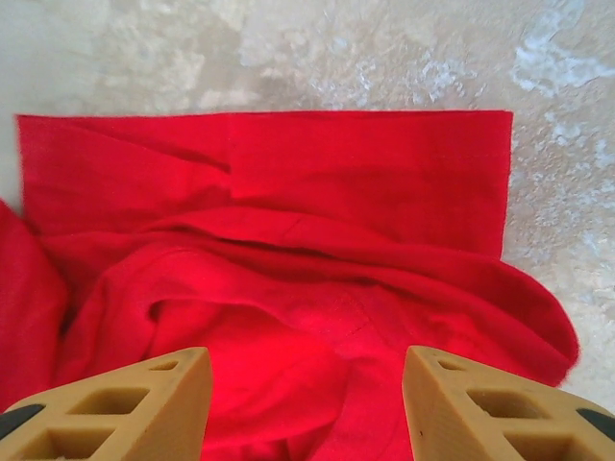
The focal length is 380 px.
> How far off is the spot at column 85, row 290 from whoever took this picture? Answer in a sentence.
The spot at column 85, row 290 is at a depth of 18.0cm.
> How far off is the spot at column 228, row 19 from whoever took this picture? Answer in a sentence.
The spot at column 228, row 19 is at a depth of 16.5cm.
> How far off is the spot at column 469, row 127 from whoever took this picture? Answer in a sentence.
The spot at column 469, row 127 is at a depth of 13.7cm.
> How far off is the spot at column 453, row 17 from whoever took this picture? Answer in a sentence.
The spot at column 453, row 17 is at a depth of 13.8cm.
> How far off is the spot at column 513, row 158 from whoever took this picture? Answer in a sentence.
The spot at column 513, row 158 is at a depth of 13.7cm.
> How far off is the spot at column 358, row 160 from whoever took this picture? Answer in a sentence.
The spot at column 358, row 160 is at a depth of 14.9cm.
